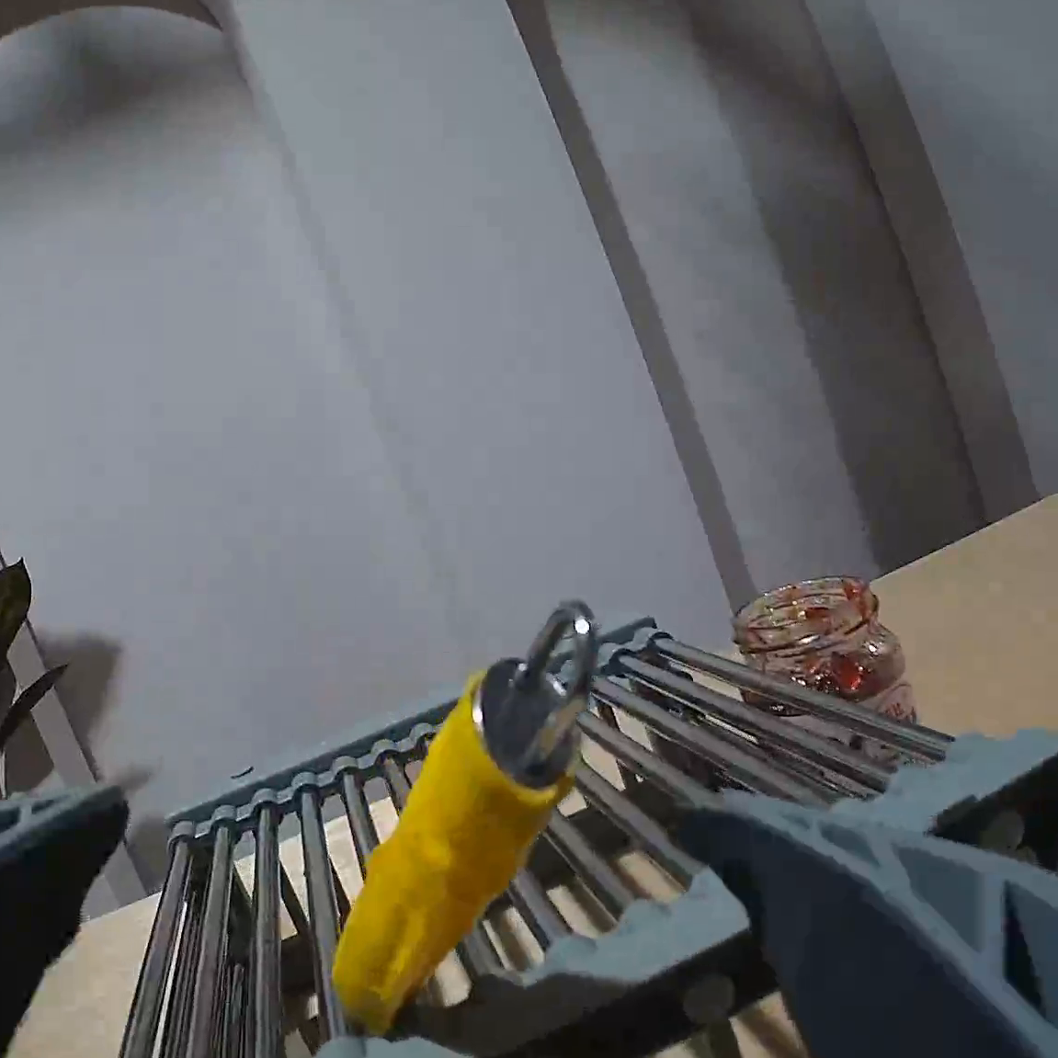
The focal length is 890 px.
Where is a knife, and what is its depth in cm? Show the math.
Location: (440, 859)
Endpoints: (412, 782), (529, 855)
Apparent span = sqrt((529 - 412)^2 + (855 - 782)^2) = 138 px
Actual span ≈ 1.8 cm
Distance = focal length * actual span / apparent span = 890 * 1.8 / 138 = 11.6 cm
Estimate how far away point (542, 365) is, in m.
1.64
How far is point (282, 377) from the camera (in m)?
1.76
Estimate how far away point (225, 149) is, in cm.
172.5
